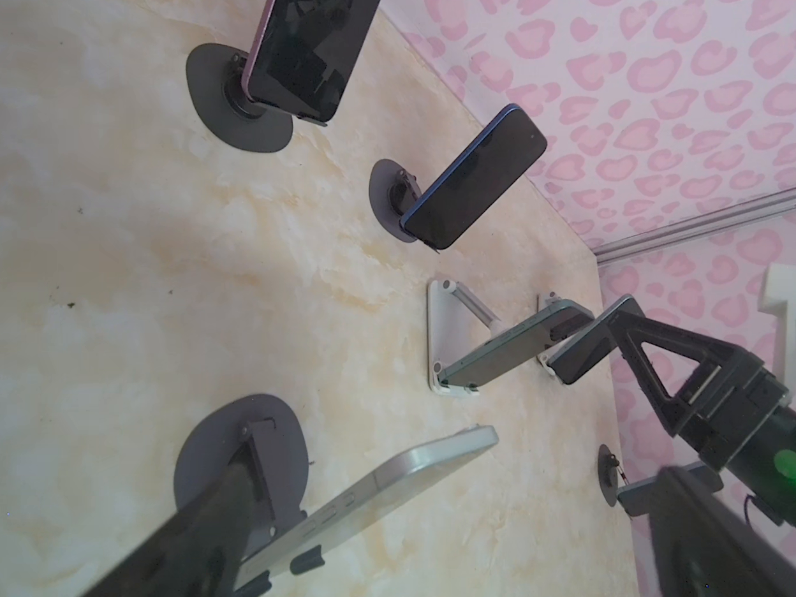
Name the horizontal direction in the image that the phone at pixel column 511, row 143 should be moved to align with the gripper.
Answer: left
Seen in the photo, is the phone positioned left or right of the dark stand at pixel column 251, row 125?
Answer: right
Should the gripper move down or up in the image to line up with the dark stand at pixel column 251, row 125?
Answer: up
